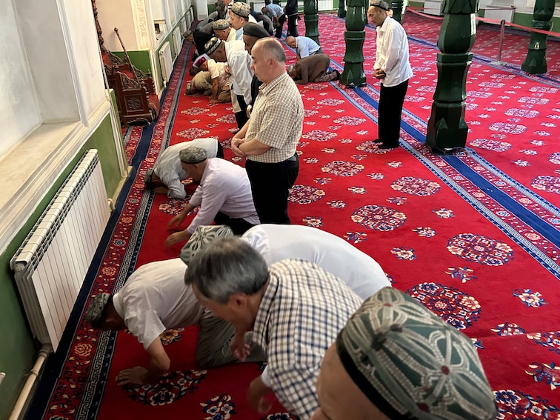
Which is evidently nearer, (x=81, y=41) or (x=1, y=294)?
(x=1, y=294)

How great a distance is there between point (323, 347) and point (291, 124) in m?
1.93

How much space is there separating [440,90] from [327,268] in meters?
3.91

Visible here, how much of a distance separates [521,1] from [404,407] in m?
16.2

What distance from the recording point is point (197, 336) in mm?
2654

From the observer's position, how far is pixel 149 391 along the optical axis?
2.41 m

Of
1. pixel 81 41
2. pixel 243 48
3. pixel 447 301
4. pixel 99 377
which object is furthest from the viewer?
pixel 243 48

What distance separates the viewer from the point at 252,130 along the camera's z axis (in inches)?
122

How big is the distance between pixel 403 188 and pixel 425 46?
953 cm

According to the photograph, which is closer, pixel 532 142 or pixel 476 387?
pixel 476 387

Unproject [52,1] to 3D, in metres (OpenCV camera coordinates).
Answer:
(-1.57, -1.44, 3.24)

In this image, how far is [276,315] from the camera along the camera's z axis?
1.36 meters

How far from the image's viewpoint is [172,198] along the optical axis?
4562 mm

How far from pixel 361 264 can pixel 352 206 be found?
220cm

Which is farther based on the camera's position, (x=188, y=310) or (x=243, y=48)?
(x=243, y=48)

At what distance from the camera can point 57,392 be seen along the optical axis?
2.42m

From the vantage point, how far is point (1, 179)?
2.63 meters

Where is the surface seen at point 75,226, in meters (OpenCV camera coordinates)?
(-1.32, 0.11, 3.06)

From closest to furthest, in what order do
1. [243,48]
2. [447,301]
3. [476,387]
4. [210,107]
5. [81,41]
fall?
[476,387] < [447,301] < [81,41] < [243,48] < [210,107]

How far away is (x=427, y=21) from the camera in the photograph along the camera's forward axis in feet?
59.3

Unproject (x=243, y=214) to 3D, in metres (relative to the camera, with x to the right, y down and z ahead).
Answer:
(-0.28, 0.03, 3.60)

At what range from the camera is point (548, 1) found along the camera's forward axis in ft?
27.2

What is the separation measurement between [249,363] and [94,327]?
83cm
